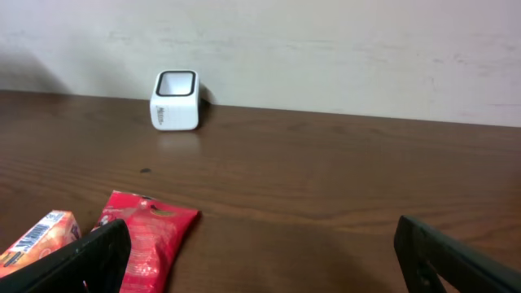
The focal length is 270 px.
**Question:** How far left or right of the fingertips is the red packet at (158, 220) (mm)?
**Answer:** left by 103

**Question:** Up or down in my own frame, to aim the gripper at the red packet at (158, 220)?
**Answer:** down

